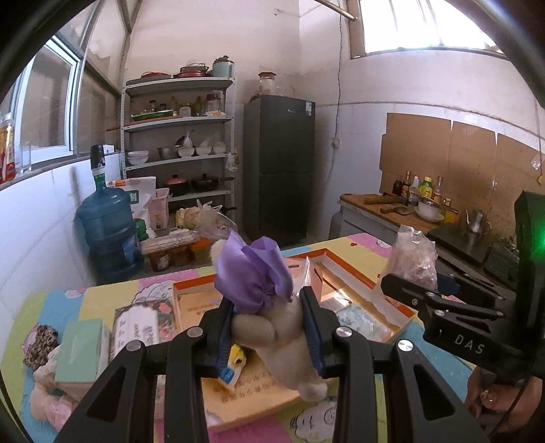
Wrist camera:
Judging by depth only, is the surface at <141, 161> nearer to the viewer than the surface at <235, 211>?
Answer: Yes.
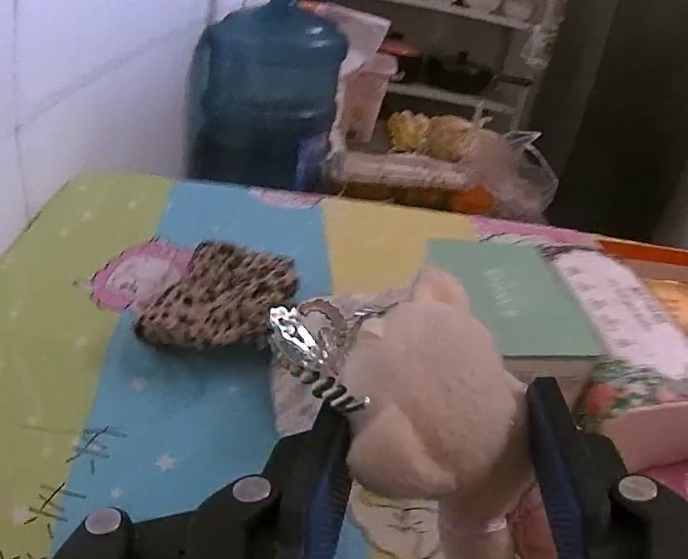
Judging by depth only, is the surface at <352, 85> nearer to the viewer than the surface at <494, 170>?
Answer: No.
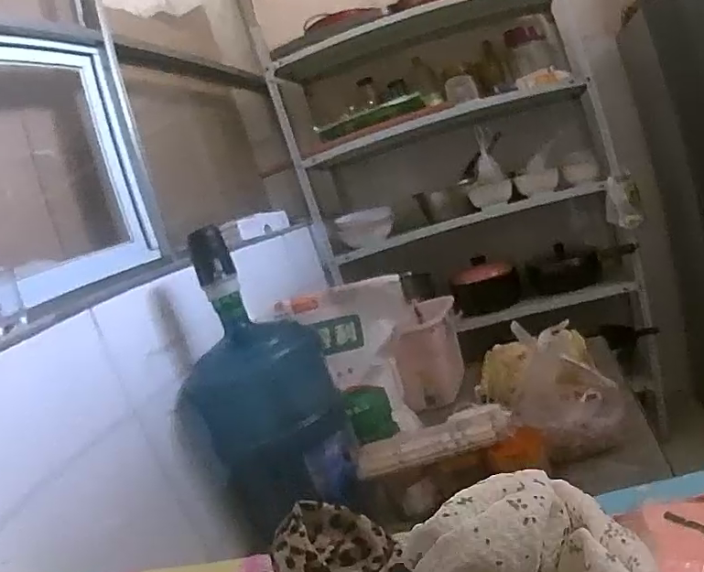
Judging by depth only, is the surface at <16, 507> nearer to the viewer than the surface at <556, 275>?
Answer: Yes.
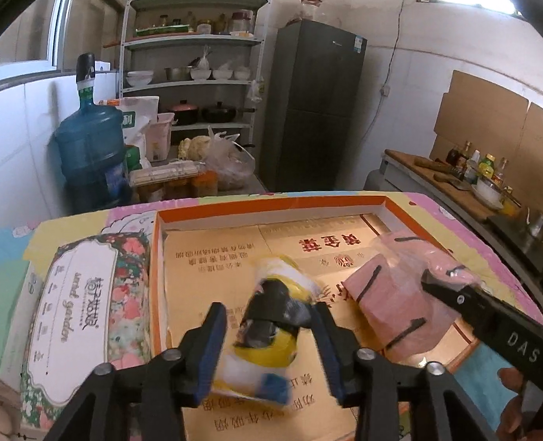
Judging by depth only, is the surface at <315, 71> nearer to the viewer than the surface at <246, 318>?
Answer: No.
